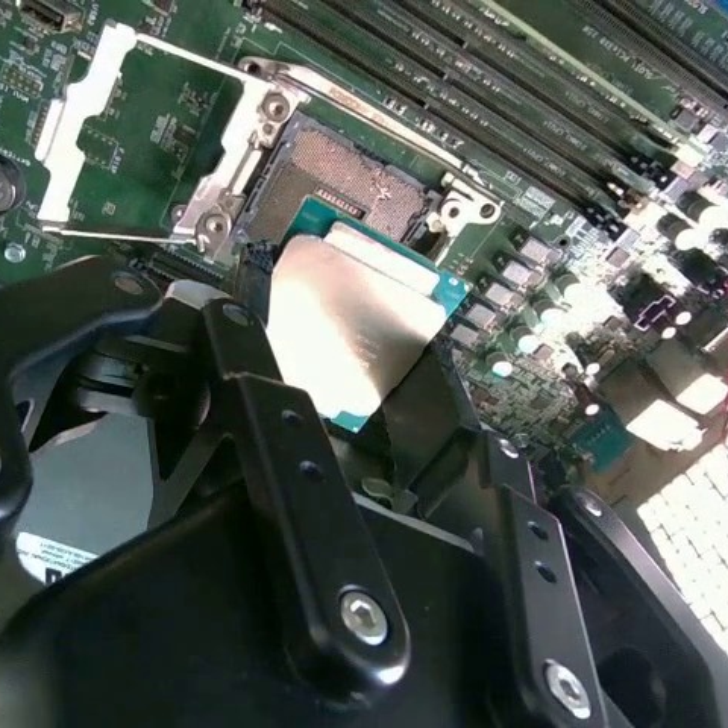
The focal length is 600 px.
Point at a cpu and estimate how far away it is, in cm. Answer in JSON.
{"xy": [348, 326], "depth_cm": 14.7}
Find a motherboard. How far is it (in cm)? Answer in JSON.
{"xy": [660, 288], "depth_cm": 21.8}
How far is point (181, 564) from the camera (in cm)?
6.6
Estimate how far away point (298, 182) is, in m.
0.21
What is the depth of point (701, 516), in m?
0.22
